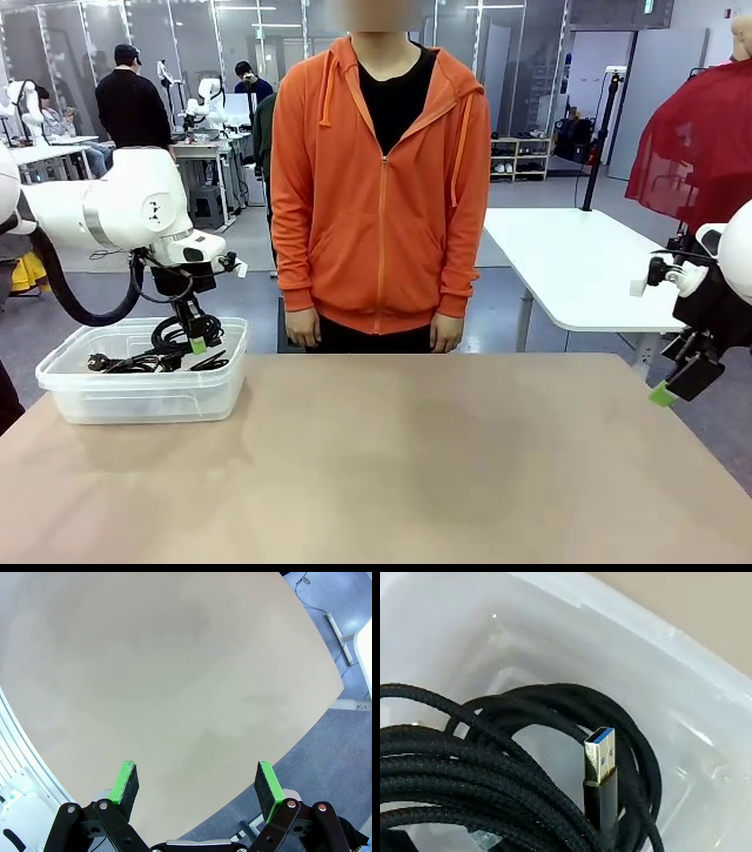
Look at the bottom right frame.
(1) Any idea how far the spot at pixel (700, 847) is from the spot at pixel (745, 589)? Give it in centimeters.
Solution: 14.8 centimeters
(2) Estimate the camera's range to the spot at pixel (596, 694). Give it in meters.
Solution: 0.213 meters
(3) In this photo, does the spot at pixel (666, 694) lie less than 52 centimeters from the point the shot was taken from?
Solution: yes
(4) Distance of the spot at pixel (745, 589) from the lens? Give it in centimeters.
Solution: 23.5 centimeters
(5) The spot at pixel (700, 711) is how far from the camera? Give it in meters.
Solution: 0.243 meters
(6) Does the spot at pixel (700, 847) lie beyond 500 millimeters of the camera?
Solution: no
